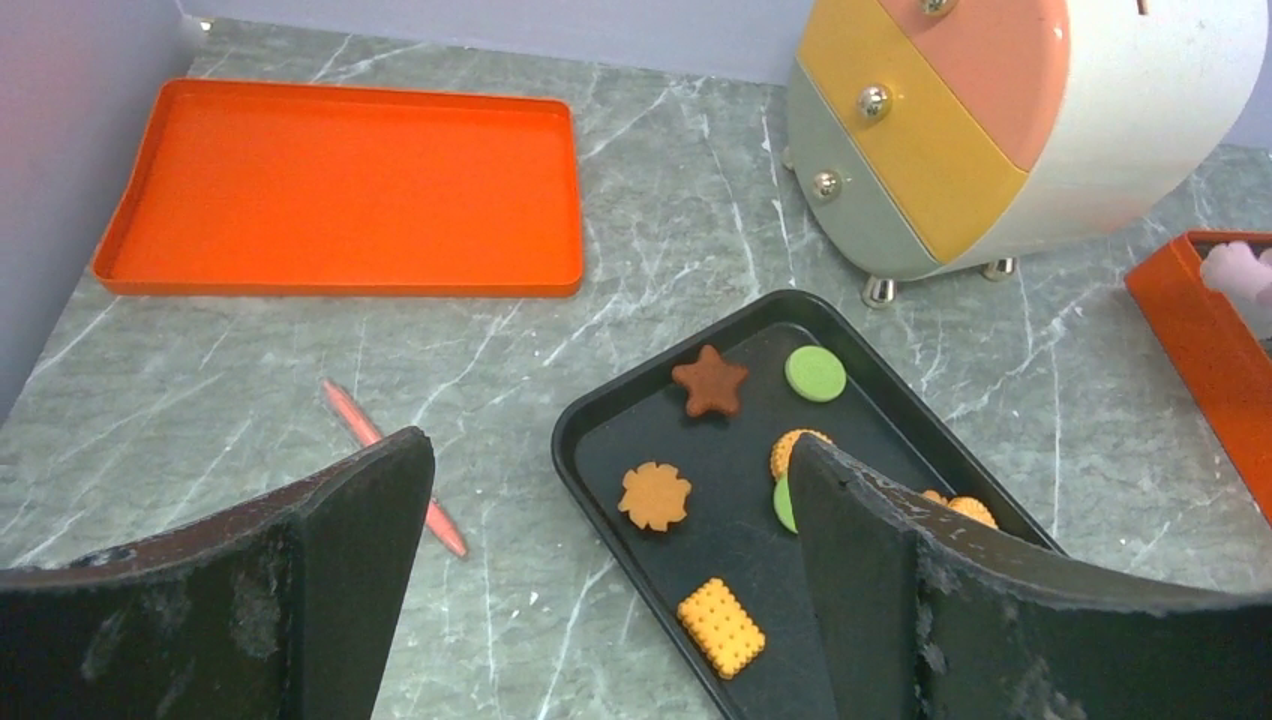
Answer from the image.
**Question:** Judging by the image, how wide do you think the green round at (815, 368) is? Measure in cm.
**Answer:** 4.5

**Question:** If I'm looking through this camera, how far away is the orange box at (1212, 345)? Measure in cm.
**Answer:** 50.6

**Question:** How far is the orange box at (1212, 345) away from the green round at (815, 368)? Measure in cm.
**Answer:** 32.9

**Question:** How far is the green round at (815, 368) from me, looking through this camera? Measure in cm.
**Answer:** 46.9

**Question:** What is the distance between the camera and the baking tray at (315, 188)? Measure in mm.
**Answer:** 491

